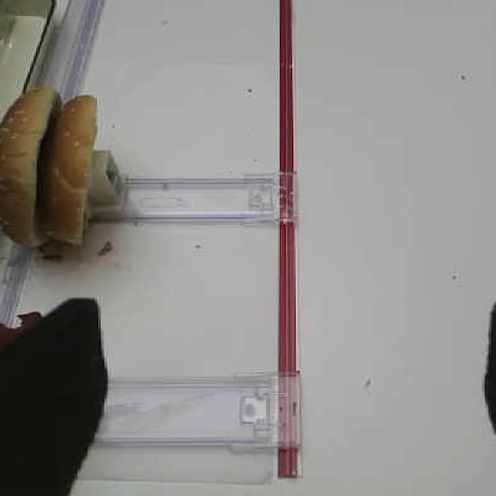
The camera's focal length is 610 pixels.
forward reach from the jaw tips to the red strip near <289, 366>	17.9cm
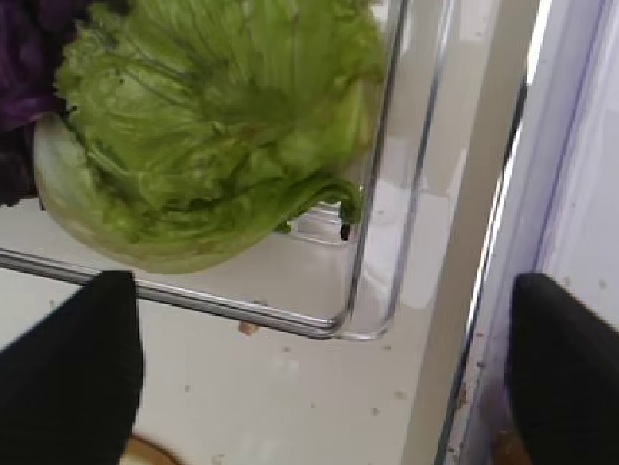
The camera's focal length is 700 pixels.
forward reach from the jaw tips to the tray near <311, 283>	11.4cm
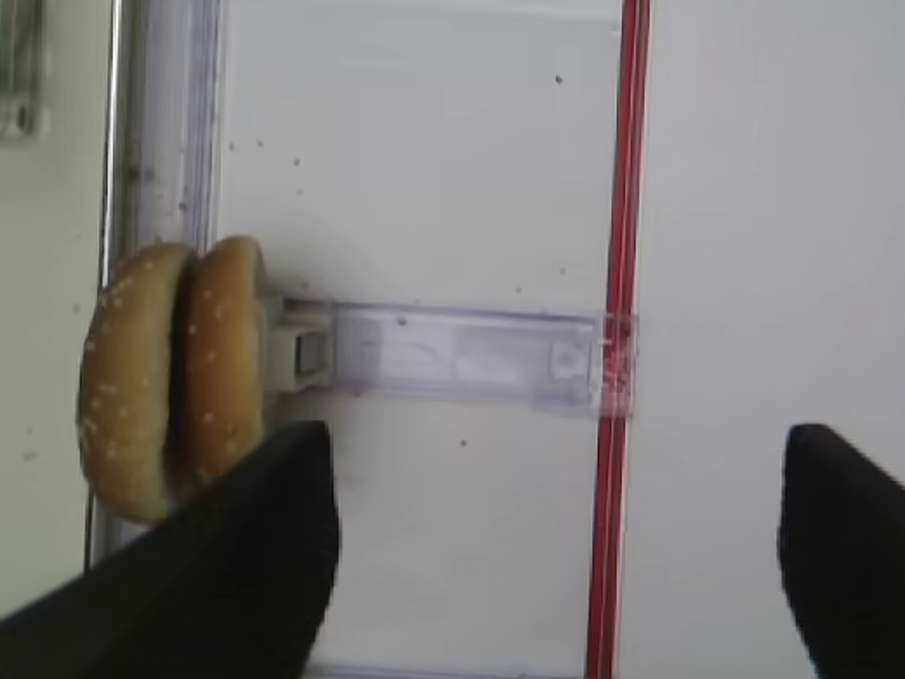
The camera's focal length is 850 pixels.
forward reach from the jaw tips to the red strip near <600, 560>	16.0cm
